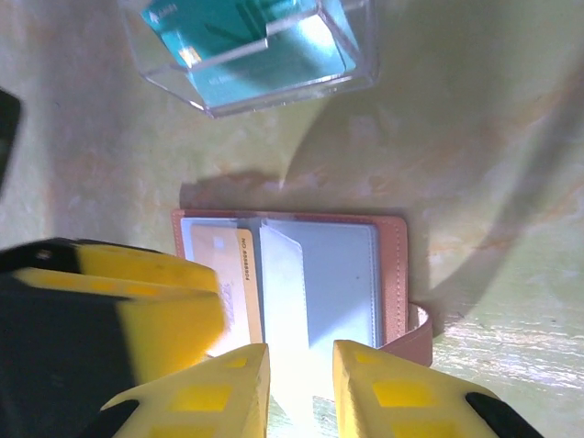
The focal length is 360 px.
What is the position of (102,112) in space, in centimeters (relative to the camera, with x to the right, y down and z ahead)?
(-14.9, -8.4, 28.0)

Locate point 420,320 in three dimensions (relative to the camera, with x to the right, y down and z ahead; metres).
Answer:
(0.059, 0.047, 0.163)

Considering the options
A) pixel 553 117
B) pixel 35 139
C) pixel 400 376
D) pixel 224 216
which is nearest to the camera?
pixel 400 376

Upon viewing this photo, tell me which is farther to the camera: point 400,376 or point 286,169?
point 286,169

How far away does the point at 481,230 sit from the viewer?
0.470 ft

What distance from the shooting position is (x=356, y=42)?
149mm

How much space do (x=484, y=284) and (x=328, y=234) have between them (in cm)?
7.0

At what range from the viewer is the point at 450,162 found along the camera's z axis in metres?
0.14

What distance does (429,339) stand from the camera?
150mm

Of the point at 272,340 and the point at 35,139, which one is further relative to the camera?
the point at 35,139

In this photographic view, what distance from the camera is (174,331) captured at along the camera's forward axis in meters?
0.11

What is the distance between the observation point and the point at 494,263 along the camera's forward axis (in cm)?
14.3

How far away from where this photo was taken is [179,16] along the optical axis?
0.522 feet

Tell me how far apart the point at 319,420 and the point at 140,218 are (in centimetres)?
19.1

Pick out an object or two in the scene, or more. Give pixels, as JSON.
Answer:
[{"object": "clear tray", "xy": [274, 98]}]

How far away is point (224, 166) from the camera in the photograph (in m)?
0.22

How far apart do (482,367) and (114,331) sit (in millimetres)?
146

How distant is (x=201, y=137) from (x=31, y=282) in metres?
0.14
